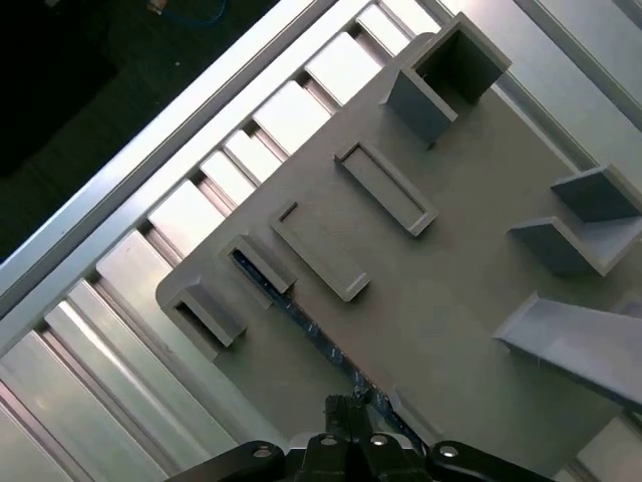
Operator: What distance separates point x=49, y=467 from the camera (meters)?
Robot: 0.212 meters
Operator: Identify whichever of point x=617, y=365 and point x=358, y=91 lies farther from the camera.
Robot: Point x=358, y=91
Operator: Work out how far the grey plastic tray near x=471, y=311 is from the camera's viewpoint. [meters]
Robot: 0.207 meters
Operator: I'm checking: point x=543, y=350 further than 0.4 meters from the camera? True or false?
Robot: False
